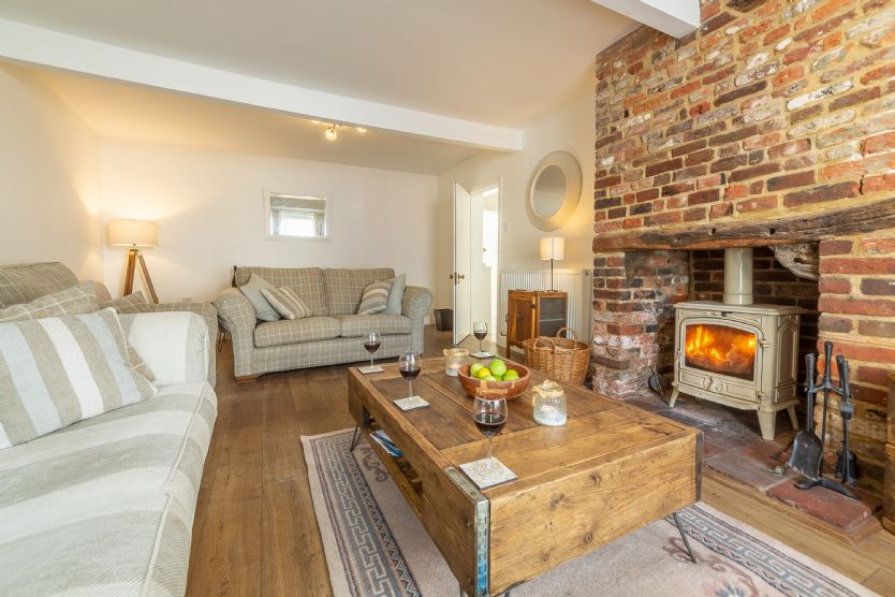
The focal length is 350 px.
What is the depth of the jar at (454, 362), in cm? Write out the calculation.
Edge pixels: (456, 347), (456, 376)
Physical span: about 13.9 cm
Apparent span = 376 - 347 = 29 px
Distance from the camera = focal length * physical span / apparent span = 350 * 13.9 / 29 = 167.8 cm
